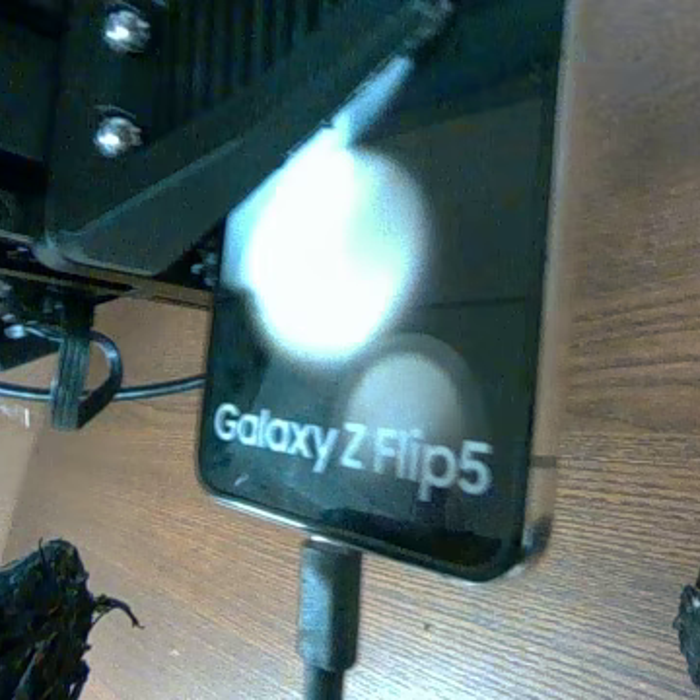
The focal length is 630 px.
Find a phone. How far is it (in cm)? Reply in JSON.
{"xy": [382, 405], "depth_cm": 9.4}
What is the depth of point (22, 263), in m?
0.14
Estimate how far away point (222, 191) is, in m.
0.11
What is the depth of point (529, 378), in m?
0.08
